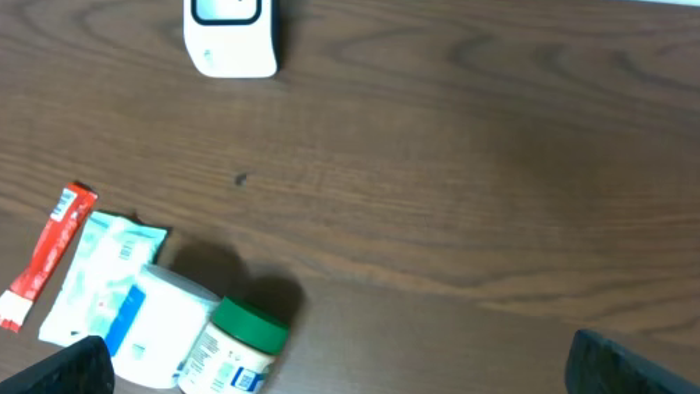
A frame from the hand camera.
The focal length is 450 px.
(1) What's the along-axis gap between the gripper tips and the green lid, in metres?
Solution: 0.228 m
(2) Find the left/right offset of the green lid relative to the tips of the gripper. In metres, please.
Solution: left by 0.069 m
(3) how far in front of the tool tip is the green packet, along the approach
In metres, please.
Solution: 0.315 m
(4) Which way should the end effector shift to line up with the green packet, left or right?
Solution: left
